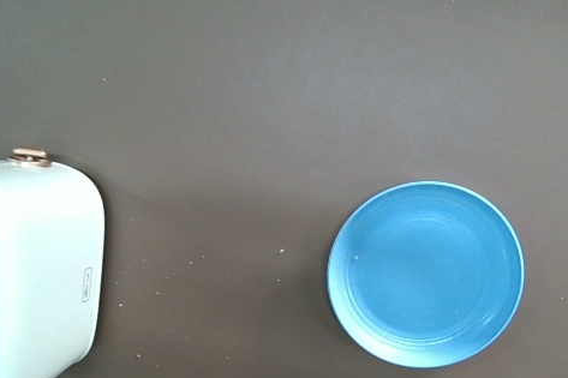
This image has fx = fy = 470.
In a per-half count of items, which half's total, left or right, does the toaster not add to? right
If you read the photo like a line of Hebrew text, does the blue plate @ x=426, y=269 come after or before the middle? before
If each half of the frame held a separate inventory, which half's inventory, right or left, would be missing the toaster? right
